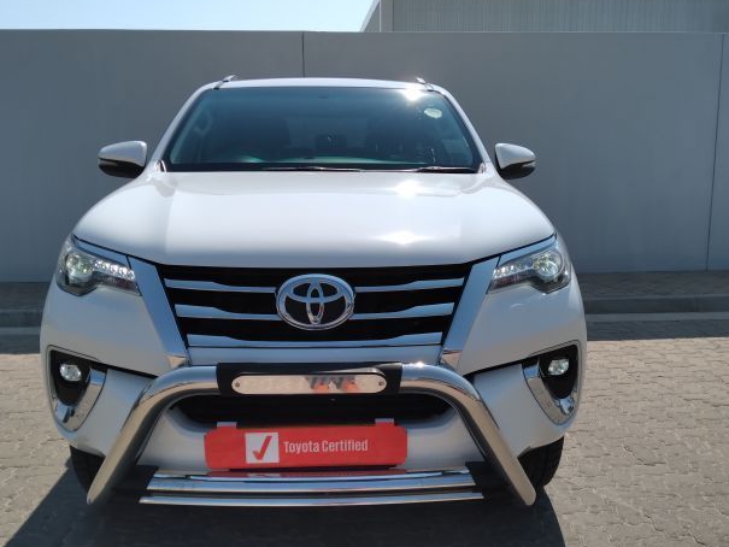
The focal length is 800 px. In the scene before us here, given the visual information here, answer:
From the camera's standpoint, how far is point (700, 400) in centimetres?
473

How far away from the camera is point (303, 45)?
8.07m

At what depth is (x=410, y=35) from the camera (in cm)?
812

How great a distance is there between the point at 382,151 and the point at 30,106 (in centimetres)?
549

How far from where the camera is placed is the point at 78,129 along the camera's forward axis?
26.5 ft

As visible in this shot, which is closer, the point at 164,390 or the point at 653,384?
the point at 164,390

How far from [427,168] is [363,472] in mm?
1641

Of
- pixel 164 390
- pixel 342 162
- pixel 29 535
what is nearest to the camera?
pixel 164 390

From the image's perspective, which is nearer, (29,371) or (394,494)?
(394,494)

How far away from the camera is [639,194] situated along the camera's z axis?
8505mm

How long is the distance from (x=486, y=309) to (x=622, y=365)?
3309mm

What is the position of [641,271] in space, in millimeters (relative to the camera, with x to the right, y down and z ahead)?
(2984, -18, 8619)

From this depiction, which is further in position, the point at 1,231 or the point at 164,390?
the point at 1,231

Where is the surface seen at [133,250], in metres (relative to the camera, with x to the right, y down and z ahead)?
(-0.76, -0.08, 2.64)

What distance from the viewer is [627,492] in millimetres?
3431

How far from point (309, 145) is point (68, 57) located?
16.9ft

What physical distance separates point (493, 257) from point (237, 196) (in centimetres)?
101

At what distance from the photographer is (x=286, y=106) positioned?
4.20m

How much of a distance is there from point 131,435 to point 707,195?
7.69 metres

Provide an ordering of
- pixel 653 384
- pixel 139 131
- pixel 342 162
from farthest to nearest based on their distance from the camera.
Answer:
pixel 139 131 → pixel 653 384 → pixel 342 162

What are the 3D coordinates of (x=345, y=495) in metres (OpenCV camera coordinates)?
(-0.06, 0.68, 2.43)

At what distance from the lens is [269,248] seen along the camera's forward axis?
2563mm

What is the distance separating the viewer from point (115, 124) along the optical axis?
8115 millimetres
